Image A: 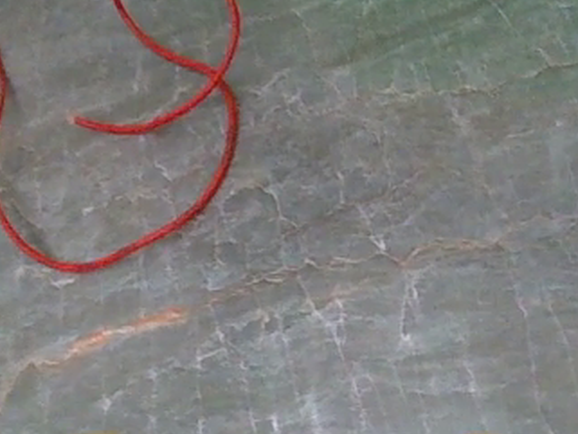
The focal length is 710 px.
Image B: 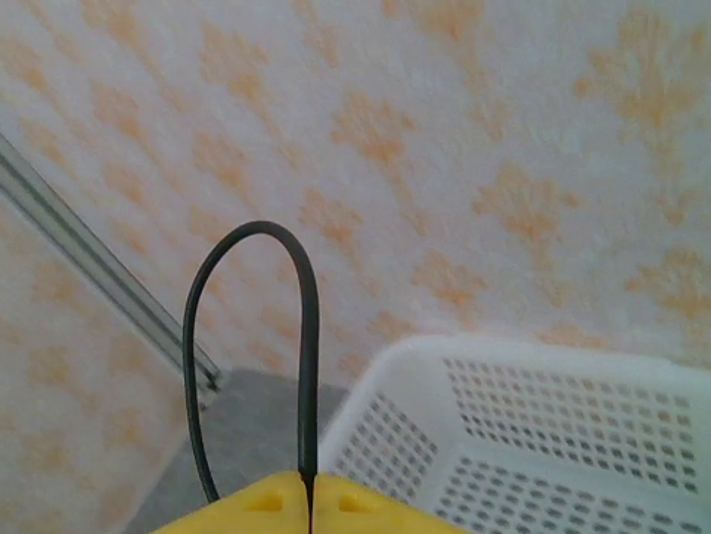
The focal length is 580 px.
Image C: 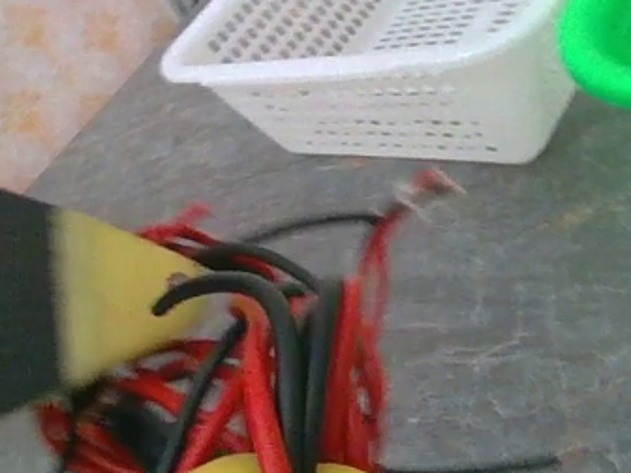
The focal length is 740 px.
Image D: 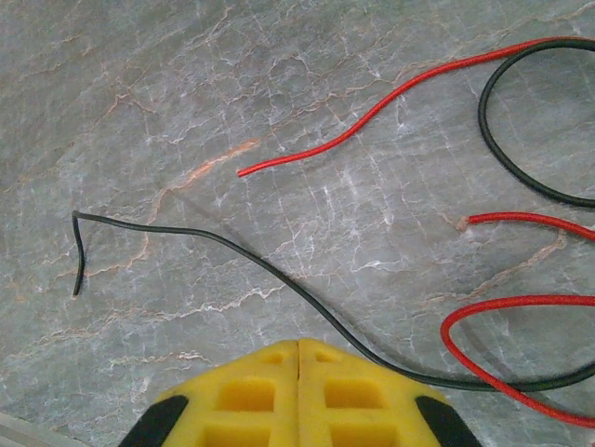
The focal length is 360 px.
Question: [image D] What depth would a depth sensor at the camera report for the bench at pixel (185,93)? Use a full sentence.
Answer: The bench at pixel (185,93) sits 0.241 m from the camera.

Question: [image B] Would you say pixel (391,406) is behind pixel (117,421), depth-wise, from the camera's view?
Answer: No.

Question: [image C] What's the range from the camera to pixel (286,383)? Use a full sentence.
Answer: The range from the camera to pixel (286,383) is 0.087 m.

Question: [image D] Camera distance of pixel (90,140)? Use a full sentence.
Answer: The camera depth at pixel (90,140) is 0.278 m.

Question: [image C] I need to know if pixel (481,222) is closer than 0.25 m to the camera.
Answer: No.

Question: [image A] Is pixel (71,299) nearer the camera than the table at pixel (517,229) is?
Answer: No.

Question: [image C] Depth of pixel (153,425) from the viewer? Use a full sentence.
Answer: The distance between the lens and pixel (153,425) is 0.158 m.

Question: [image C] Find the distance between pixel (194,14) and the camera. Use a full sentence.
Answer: Along the camera's viewing axis, pixel (194,14) is 0.836 m out.

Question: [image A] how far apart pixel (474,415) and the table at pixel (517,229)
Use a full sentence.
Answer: The Euclidean distance from pixel (474,415) to the table at pixel (517,229) measures 0.055 m.

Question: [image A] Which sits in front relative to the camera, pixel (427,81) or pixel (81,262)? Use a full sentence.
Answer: From the camera's viewpoint, the closer of pixel (427,81) and pixel (81,262) is pixel (427,81).

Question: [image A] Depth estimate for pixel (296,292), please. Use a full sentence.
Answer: The picture puts pixel (296,292) at a depth of 0.231 m.

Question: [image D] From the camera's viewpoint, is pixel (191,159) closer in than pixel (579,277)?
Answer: No.

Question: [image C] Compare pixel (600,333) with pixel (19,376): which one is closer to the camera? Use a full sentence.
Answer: When pixel (600,333) and pixel (19,376) are compared by distance to the camera, the closer is pixel (19,376).

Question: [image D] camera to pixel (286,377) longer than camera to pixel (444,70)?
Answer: No.

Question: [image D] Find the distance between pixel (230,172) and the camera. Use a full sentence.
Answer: From the lens, pixel (230,172) is about 0.215 m away.

